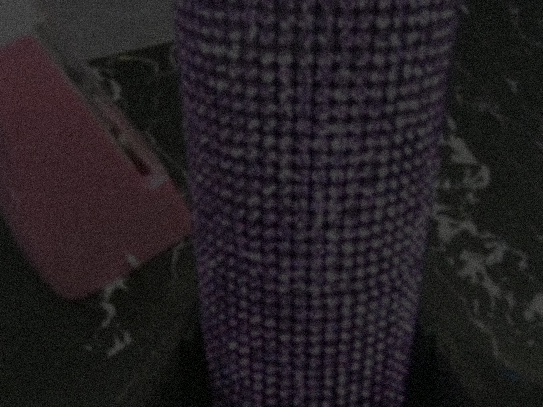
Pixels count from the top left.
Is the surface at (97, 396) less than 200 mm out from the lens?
Yes.

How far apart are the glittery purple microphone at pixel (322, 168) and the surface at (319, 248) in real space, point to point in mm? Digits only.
13

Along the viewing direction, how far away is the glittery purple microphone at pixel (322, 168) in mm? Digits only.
92

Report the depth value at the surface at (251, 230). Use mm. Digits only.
98

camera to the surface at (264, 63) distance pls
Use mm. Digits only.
87

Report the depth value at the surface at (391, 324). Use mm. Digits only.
107

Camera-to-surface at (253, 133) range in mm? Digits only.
92

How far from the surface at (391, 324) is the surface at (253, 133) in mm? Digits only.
40

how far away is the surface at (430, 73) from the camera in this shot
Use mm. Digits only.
93

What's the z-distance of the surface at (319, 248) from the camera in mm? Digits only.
97

